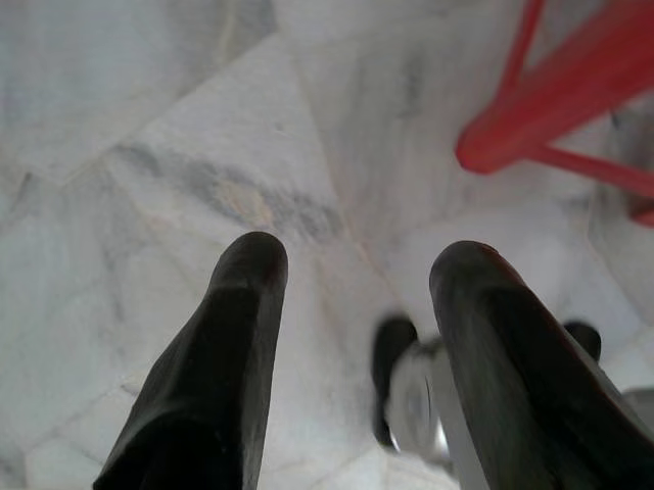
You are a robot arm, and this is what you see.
distance camera to point (267, 228) (m): 0.661
point (609, 359) distance to camera (m): 0.637
depth at point (353, 91) (m): 0.659
point (138, 168) distance from viewpoint (m): 0.673
range to point (262, 84) (m): 0.665
distance camera to point (282, 149) (m): 0.662
point (159, 199) observed depth (m): 0.670
point (609, 359) → point (138, 168) length (m): 0.812
